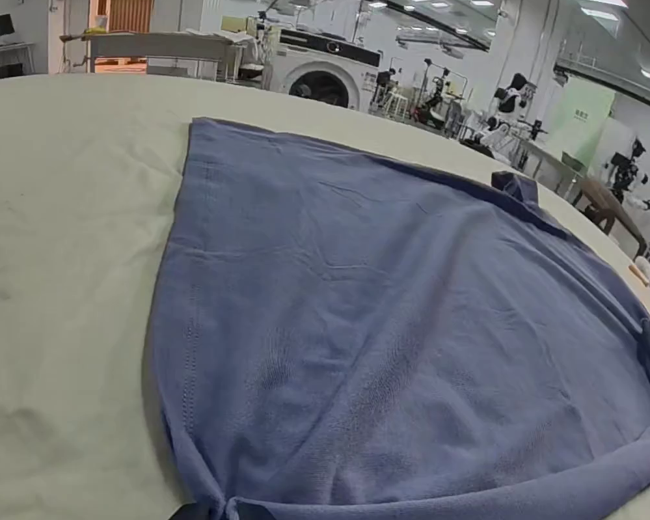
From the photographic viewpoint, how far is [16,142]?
0.942 feet

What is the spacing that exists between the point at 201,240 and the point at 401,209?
199 millimetres

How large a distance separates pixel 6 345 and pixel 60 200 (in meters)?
0.136

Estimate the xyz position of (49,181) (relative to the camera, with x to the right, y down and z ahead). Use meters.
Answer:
(-0.199, -0.073, 0.225)

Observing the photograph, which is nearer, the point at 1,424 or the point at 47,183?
the point at 1,424

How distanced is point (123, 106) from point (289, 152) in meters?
0.291

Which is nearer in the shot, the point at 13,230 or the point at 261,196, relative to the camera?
the point at 13,230

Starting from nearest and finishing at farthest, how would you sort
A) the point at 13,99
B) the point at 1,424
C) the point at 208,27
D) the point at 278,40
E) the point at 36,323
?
the point at 1,424 < the point at 36,323 < the point at 13,99 < the point at 278,40 < the point at 208,27

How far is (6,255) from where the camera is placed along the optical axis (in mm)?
146

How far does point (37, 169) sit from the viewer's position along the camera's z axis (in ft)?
0.782

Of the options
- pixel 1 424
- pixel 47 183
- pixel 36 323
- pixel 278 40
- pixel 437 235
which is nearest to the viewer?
pixel 1 424

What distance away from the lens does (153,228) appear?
205 mm

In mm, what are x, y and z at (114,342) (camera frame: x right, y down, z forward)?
(-84, 31, 129)

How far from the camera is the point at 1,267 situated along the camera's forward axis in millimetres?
138

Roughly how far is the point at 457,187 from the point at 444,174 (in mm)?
25

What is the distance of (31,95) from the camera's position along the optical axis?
515mm

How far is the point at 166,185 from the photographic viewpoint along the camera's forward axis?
10.23 inches

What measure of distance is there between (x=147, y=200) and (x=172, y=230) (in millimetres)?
46

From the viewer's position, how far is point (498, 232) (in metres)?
0.401

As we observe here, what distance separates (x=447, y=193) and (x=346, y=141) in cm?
17.4

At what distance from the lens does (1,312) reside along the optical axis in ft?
0.384

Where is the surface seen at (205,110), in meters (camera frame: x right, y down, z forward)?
(-0.165, -0.234, 0.522)

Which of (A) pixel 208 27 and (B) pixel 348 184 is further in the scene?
(A) pixel 208 27
